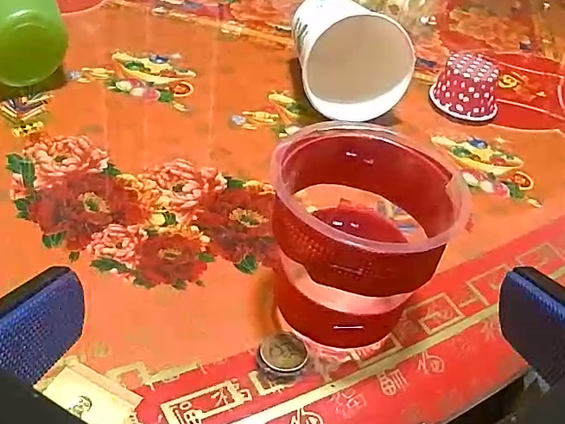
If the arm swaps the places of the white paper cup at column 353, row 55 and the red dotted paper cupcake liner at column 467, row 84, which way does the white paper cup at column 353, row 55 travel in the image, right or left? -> right
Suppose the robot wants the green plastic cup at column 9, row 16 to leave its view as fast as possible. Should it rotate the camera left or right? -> right
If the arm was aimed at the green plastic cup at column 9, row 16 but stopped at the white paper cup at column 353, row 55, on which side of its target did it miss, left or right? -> right
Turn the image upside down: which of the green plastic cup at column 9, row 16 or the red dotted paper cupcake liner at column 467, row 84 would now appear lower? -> the green plastic cup
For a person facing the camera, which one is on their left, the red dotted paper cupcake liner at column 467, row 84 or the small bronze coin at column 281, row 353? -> the red dotted paper cupcake liner
